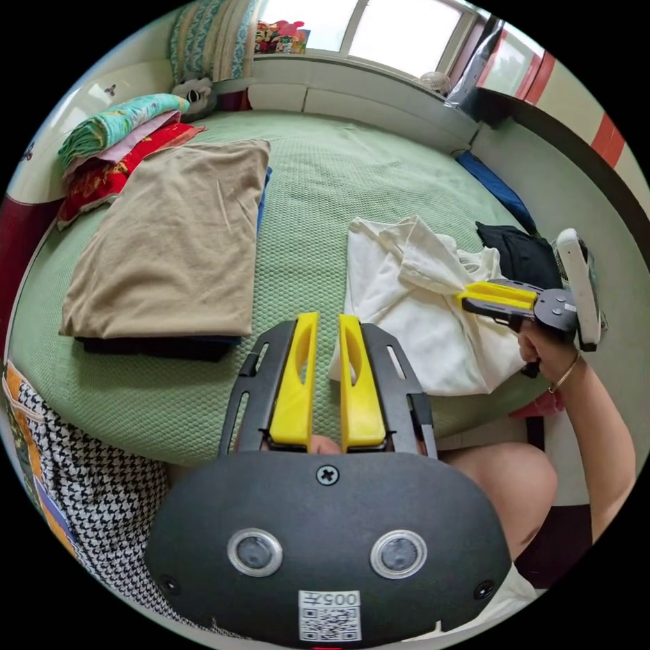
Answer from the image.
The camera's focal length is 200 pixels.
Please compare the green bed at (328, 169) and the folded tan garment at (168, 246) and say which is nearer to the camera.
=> the folded tan garment
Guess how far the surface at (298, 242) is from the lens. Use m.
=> 0.300 m
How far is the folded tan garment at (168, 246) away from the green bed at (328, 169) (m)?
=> 0.444 m
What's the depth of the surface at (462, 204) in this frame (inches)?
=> 20.8 in
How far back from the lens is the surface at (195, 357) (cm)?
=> 21.5 cm
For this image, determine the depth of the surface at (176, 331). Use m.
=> 0.175 m
